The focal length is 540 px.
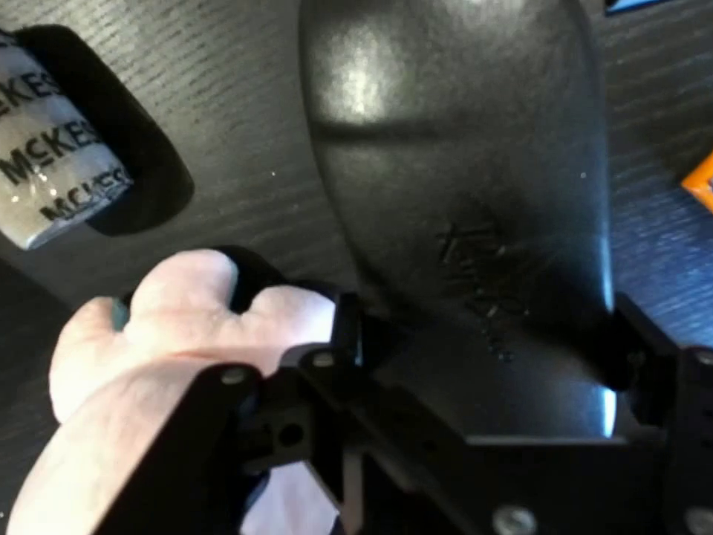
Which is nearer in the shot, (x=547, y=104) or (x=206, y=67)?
(x=547, y=104)

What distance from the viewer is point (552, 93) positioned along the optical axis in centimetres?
14.0

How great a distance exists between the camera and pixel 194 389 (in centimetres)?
11.0

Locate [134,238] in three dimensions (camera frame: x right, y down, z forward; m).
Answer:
(-0.104, -0.014, 0.263)

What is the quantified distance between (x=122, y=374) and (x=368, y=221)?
0.370 feet

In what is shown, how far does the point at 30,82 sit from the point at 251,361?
0.438ft

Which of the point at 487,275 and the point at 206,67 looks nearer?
the point at 487,275

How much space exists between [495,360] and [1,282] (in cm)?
25.0

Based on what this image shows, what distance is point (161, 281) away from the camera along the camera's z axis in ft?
0.78

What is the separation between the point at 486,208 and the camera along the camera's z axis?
0.15 meters

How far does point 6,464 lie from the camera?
1.066 ft

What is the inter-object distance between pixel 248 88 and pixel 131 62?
0.165 feet

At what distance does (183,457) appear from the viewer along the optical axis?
0.299ft

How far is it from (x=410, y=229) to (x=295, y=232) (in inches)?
4.21

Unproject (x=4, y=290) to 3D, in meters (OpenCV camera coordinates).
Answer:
(-0.176, 0.012, 0.283)

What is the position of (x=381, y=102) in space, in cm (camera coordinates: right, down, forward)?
(0.7, -4.4, 14.6)

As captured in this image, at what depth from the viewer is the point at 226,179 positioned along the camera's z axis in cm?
24.7

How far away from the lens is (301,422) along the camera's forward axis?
11.5 centimetres

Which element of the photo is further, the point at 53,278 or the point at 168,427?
the point at 53,278

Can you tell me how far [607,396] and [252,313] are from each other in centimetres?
14.1

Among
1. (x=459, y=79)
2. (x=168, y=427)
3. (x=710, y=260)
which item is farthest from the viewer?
(x=710, y=260)

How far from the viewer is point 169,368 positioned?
7.82 inches

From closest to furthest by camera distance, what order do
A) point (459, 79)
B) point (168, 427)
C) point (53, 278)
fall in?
point (168, 427) → point (459, 79) → point (53, 278)
